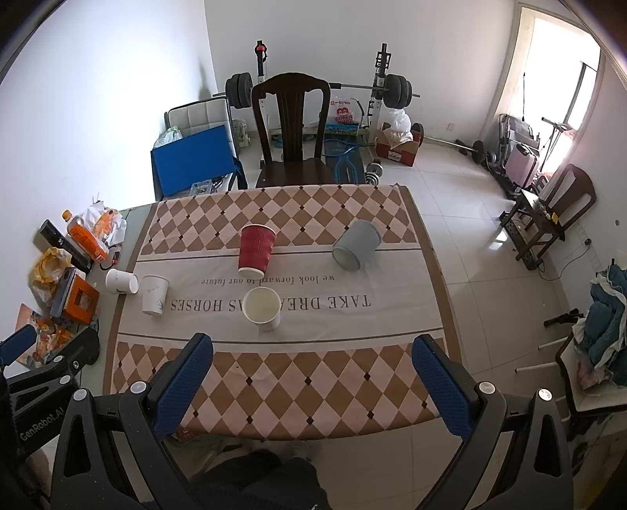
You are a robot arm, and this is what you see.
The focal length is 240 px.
> Hey, which is nearer the camera, the grey cup at column 357, row 245 or the rack?
[a] the grey cup
[b] the rack
a
> The grey cup at column 357, row 245 — how long is it?
[a] 7.4 inches
[b] 15.9 inches
[c] 10.9 inches
[d] 5.0 inches
d
> width of the grey cup at column 357, row 245?
[a] 3.2 inches
[b] 1.6 inches
a
> What is the distance between the camera and the red ribbed cup at column 256, row 251?
[a] 21.1 inches
[b] 31.5 inches
a
